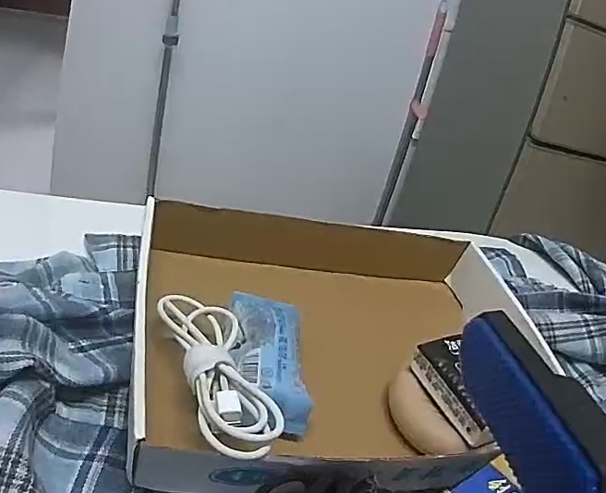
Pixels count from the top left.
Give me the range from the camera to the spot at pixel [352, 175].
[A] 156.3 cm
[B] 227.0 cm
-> A
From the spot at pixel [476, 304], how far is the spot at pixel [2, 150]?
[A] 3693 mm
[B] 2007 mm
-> B
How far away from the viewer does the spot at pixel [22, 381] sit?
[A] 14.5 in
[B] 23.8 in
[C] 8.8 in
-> C
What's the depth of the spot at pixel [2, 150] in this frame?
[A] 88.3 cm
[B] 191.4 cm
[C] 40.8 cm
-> B
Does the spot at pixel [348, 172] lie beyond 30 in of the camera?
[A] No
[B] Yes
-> B
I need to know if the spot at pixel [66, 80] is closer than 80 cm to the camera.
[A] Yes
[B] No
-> B
